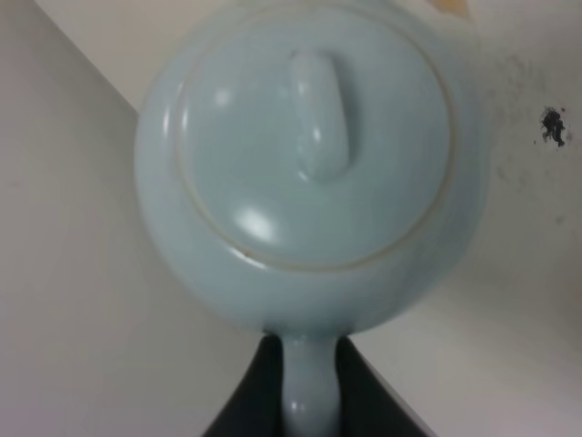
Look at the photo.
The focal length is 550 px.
Q1. What depth does the camera see the spot at column 265, row 400 at, in m? Round it. Format: JSON
A1. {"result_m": 0.09}

Q2. What's the range from the camera to the spot at column 527, row 177, in m? Round it. Format: JSON
A2. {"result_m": 0.19}

Q3. How far is the spot at column 93, row 385 away from the spot at column 527, row 239, in m? Round it. Format: JSON
A3. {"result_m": 0.25}

Q4. what depth is the spot at column 566, row 235 at
In m, please. Round it. Format: JSON
A4. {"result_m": 0.19}

